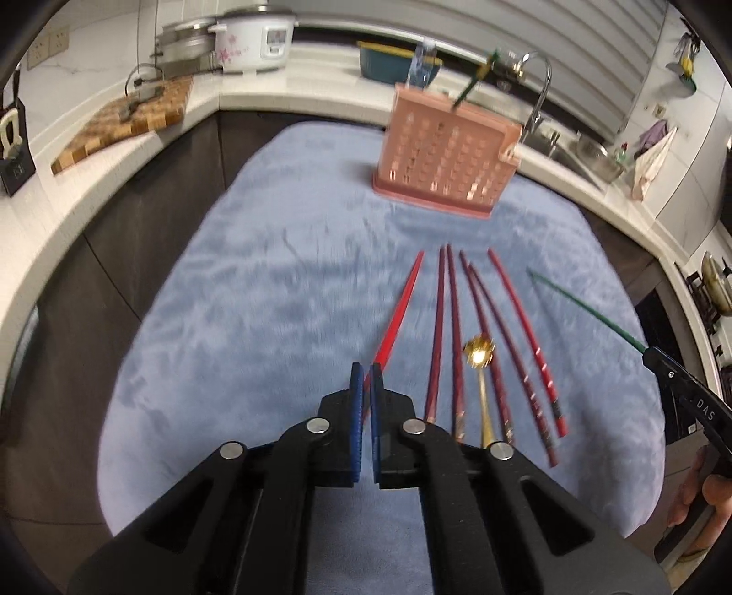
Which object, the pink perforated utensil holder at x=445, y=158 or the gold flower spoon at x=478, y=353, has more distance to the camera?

pink perforated utensil holder

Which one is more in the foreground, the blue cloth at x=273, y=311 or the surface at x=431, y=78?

blue cloth at x=273, y=311

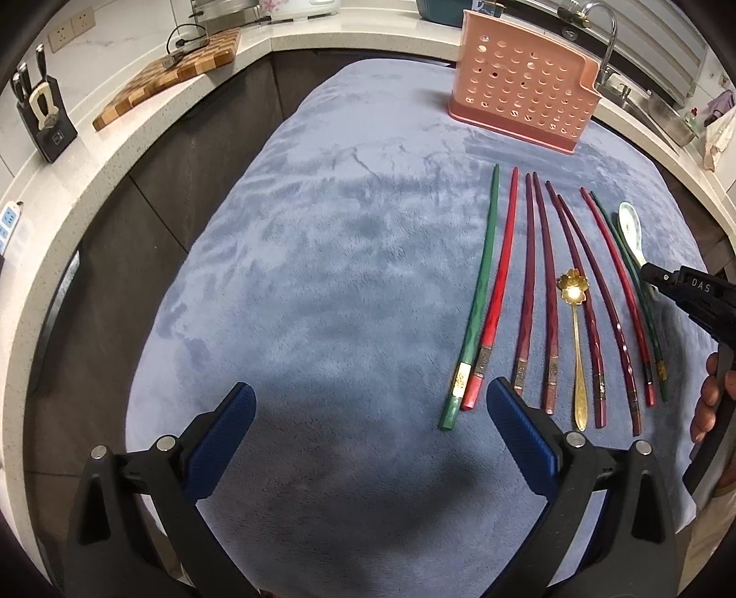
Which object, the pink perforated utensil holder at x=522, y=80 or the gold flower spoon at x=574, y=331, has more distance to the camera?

pink perforated utensil holder

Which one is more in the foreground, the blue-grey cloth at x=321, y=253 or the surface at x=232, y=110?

blue-grey cloth at x=321, y=253

